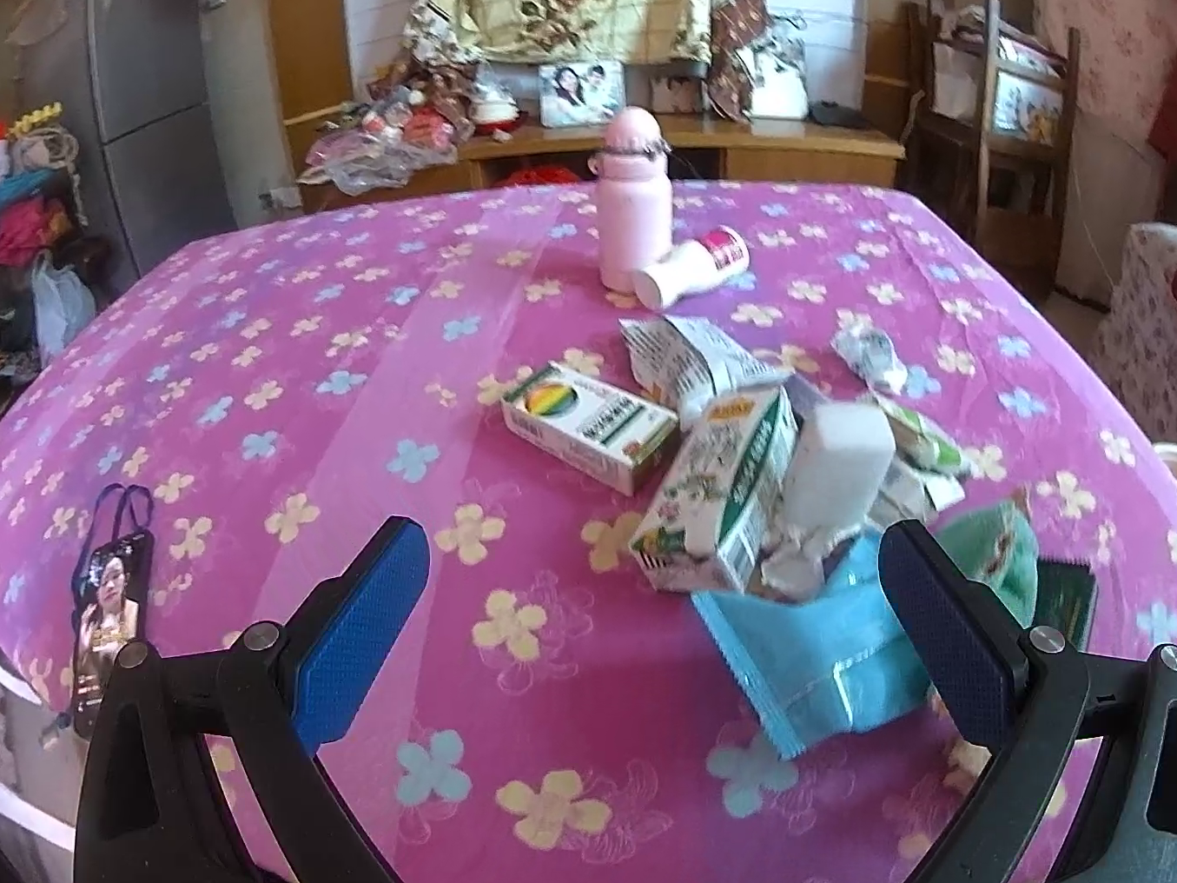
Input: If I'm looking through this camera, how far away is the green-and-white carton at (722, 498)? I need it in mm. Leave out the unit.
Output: 236
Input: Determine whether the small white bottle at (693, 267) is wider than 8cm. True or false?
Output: false
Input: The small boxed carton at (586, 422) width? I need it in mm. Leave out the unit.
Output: 57
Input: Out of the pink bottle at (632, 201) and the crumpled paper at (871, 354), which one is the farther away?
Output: pink bottle
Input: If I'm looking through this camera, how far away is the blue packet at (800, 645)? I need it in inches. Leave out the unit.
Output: 6.6
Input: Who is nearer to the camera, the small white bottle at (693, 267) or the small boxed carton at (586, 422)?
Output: small boxed carton
